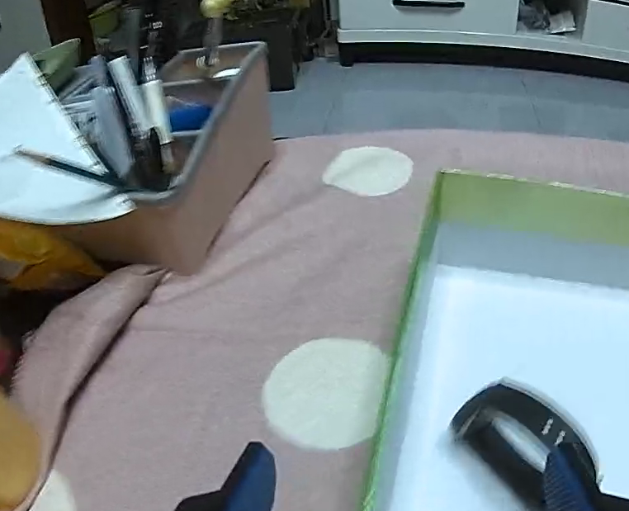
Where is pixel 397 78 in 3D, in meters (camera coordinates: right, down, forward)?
(0.258, -0.600, 1.617)

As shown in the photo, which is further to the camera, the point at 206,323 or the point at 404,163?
the point at 404,163

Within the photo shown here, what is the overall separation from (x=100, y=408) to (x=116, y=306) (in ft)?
0.21

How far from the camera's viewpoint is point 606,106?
1420 mm

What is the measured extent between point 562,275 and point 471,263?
0.06 meters

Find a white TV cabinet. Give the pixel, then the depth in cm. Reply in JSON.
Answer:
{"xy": [582, 15], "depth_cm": 142.8}

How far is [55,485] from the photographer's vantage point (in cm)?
23.2

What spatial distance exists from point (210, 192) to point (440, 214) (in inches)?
6.19

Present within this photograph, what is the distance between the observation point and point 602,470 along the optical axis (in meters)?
0.20

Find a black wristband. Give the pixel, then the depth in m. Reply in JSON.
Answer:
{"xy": [510, 422], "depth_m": 0.182}

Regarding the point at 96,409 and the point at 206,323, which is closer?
the point at 96,409

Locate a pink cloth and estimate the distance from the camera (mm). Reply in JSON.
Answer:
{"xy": [324, 257], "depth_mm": 336}

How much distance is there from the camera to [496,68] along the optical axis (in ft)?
5.38

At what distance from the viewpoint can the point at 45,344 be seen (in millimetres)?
287

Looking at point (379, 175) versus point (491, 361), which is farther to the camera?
point (379, 175)

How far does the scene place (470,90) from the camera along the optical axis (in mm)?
1519

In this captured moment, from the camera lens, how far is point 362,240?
0.34 m

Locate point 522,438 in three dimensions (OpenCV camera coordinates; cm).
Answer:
(8.0, 7.1, 17.6)

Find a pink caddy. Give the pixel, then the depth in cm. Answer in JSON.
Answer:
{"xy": [217, 167], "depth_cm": 35.0}

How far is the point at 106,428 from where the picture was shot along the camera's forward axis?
0.26 meters

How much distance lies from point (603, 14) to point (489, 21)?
401 millimetres
